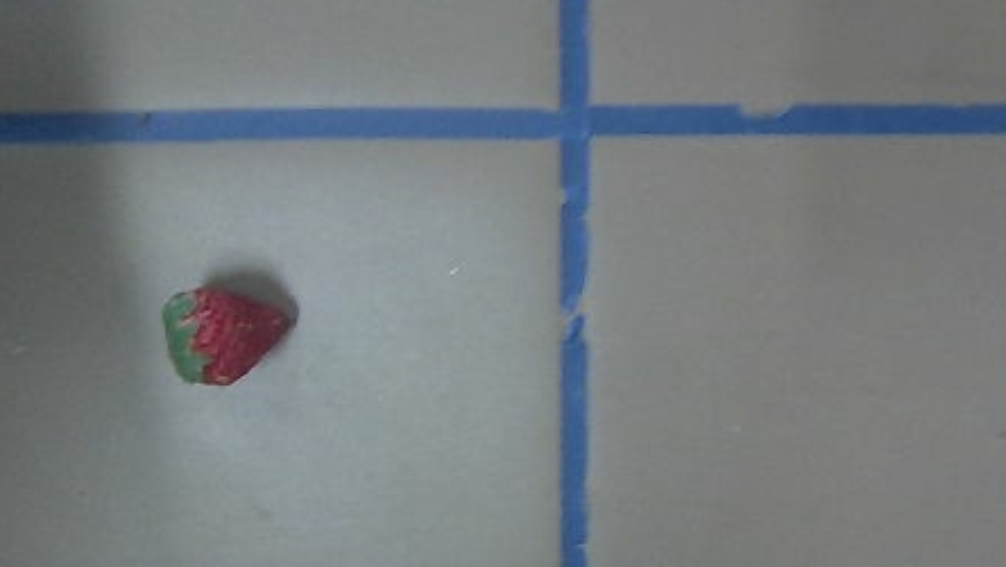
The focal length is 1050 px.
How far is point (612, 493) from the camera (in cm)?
38.6
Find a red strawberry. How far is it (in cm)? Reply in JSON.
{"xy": [220, 332], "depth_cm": 34.5}
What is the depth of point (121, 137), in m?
0.355
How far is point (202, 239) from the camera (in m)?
0.363
